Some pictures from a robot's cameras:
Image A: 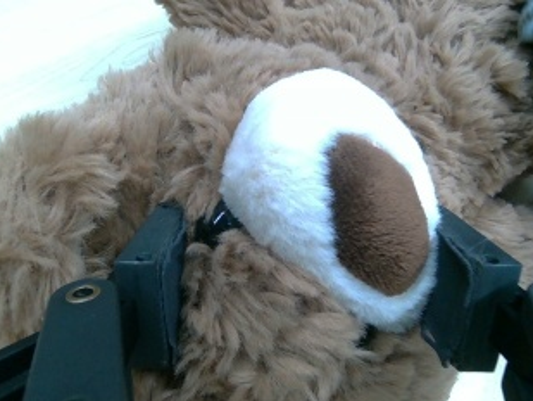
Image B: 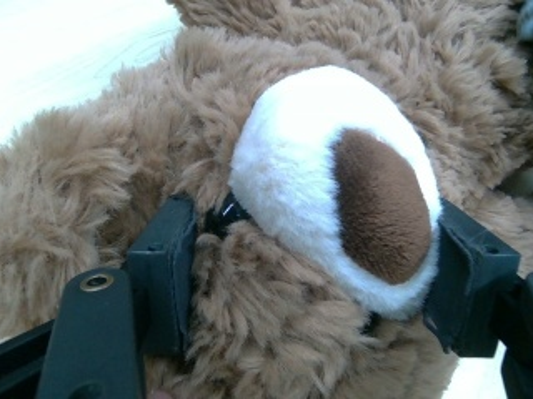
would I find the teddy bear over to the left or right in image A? Left
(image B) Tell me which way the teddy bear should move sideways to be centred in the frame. Right
